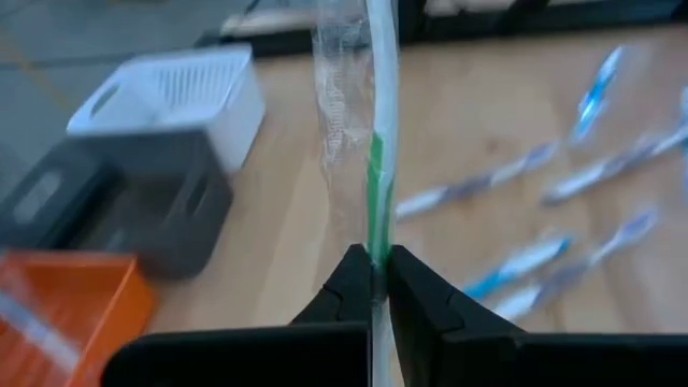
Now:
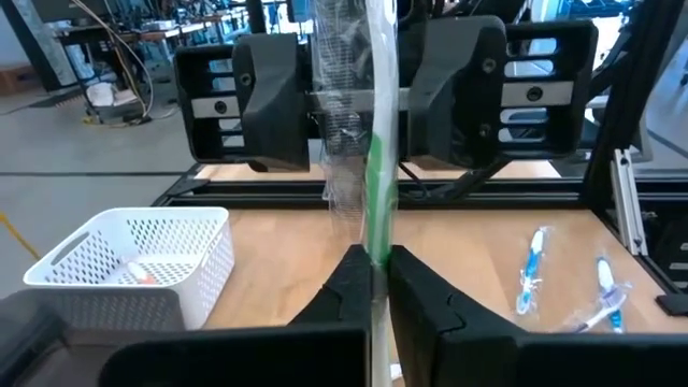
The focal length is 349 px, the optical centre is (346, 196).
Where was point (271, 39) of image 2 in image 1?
moved
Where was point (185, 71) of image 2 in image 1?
moved
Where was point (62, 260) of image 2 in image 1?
[99, 113]
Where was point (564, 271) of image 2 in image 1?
[636, 95]
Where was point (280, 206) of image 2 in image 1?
[307, 52]
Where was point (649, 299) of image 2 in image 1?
out of view
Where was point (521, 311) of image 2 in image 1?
[576, 138]
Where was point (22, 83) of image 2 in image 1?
out of view
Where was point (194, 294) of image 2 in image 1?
[225, 135]
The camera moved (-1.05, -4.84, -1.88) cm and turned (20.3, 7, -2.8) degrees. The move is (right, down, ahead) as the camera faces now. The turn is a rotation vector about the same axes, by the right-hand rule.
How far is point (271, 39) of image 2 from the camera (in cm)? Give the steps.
Match in image 1: it moved, so can't triangulate
Depth by eye: about 14.7 cm
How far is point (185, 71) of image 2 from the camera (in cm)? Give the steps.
Match in image 1: it moved, so can't triangulate
Depth by eye: about 16.8 cm
